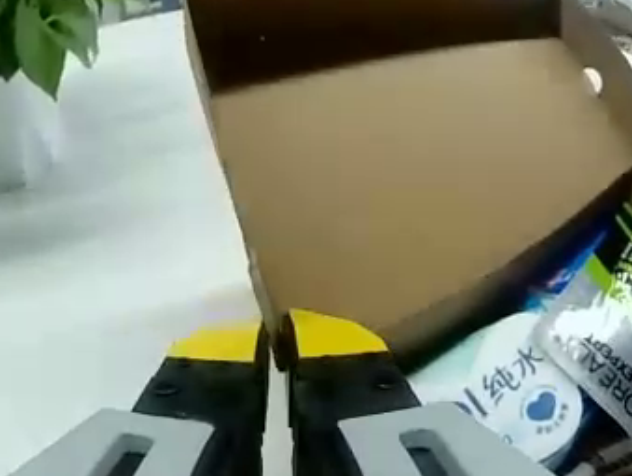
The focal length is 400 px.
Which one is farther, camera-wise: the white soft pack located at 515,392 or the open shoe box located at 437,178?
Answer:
The open shoe box
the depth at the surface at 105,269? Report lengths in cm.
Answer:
27.8cm
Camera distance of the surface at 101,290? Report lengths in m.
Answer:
0.265m
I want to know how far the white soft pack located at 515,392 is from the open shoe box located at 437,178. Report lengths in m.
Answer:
0.118m
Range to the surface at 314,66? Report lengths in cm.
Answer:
21.2cm
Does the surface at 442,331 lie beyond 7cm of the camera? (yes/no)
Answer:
Yes
